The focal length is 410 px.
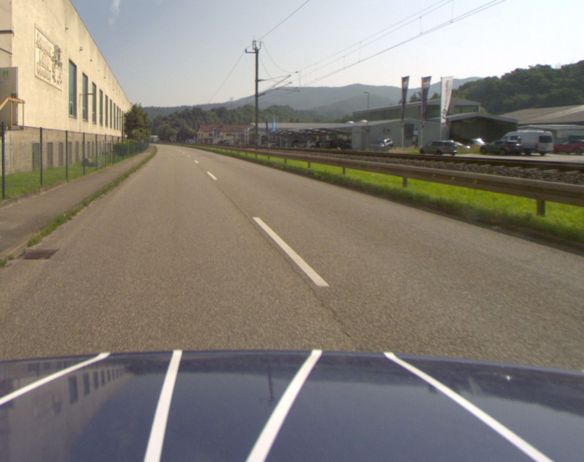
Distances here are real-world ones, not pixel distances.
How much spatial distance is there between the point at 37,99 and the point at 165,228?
47.7 feet

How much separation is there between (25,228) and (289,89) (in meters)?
39.0

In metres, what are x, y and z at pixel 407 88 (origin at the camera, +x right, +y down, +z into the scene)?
(12.63, -16.46, 50.45)

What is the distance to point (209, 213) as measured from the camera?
9382 mm

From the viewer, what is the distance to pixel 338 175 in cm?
1643

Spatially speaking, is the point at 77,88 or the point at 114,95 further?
the point at 114,95

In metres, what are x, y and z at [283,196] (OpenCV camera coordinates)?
(-0.35, -0.97, 12.24)

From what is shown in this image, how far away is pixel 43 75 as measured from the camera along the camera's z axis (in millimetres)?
17421

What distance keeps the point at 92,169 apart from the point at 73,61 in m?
12.7

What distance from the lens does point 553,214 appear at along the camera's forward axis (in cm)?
930

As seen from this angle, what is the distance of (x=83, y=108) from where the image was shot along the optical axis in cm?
2881

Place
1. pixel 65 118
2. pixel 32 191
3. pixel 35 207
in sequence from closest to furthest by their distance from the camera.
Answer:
1. pixel 35 207
2. pixel 32 191
3. pixel 65 118

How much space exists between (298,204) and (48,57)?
16869 millimetres

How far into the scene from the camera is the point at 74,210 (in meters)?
8.74

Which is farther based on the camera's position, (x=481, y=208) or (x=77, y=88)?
(x=77, y=88)

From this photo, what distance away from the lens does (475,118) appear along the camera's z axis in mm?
79736

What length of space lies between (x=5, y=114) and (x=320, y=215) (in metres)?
10.6

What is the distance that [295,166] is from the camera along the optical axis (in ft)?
68.0

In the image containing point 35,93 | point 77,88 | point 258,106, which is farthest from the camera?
point 258,106

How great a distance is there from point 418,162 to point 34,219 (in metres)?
16.5

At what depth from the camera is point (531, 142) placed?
52221 mm

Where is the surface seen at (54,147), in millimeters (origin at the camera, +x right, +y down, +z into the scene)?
(-13182, -4307, 20273)

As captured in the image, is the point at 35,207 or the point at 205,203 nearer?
the point at 35,207
